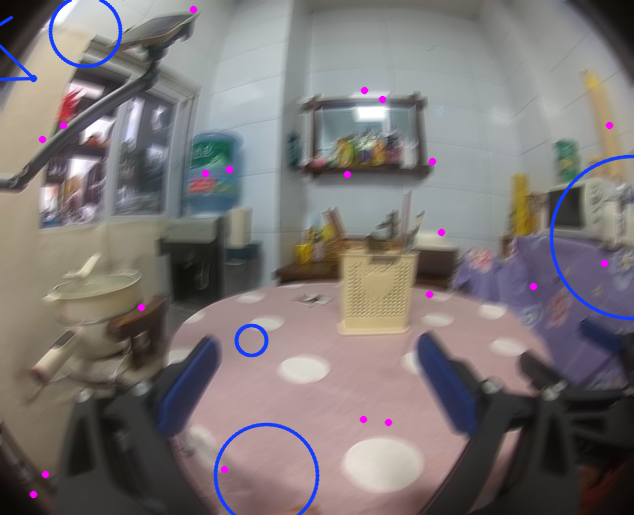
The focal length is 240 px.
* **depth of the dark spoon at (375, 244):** 457 millimeters
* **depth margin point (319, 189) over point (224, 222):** 520 millimeters
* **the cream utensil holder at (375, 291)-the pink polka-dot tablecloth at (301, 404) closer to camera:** The pink polka-dot tablecloth
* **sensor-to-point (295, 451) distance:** 177 millimeters
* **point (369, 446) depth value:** 182 millimeters
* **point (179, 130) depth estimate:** 1017 millimeters
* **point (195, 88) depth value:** 1004 millimeters
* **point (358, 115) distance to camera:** 1349 millimeters
